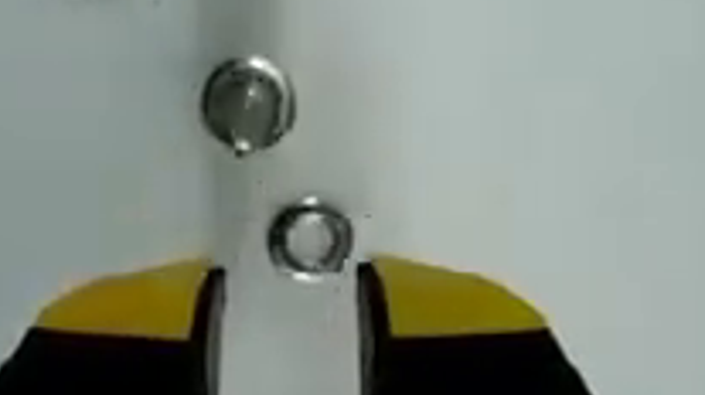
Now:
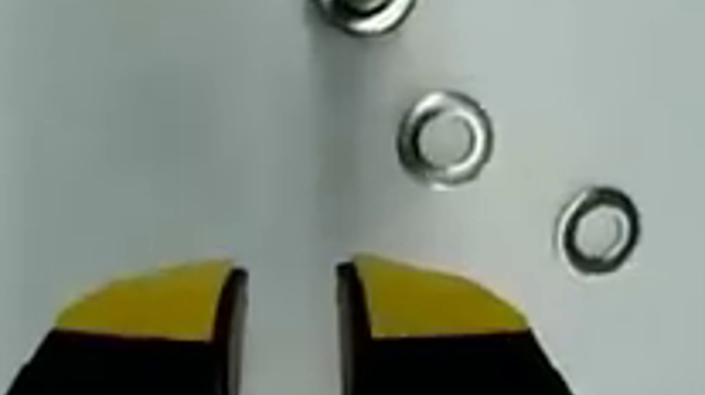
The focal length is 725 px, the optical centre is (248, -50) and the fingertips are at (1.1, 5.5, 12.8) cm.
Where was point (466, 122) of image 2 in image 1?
[329, 227]
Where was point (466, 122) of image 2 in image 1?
[329, 227]
